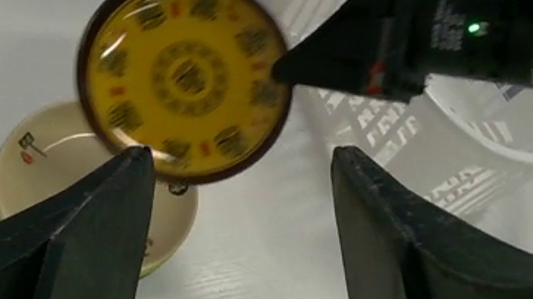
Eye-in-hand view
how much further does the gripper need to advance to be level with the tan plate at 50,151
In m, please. about 0.16 m
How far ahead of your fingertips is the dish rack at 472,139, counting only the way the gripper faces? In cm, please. about 17 cm
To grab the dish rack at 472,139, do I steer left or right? right
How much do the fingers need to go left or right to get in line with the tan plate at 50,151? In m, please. 0.15 m to the left
